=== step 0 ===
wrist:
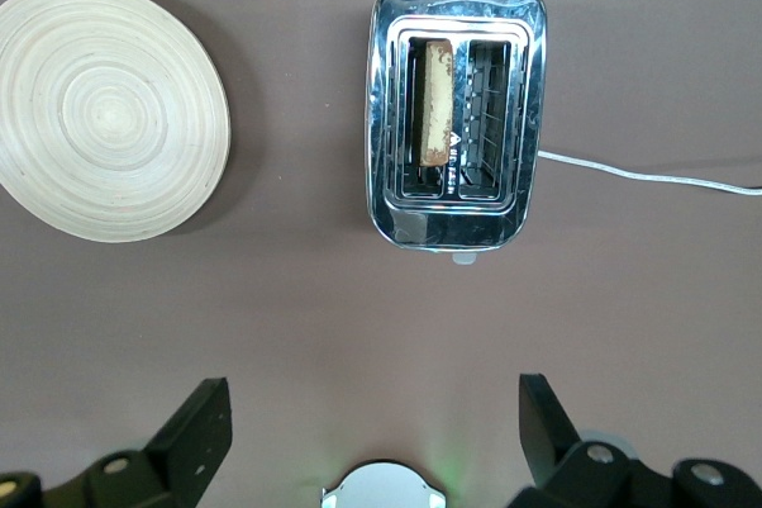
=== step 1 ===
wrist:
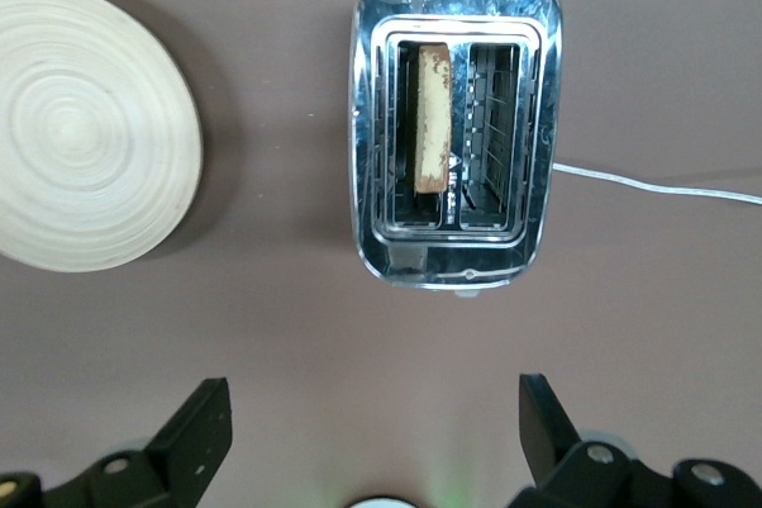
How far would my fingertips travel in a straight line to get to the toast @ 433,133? roughly 20.3cm
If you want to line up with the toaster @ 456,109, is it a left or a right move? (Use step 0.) Easy: right.
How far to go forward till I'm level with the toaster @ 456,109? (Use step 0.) 27.8cm ahead.
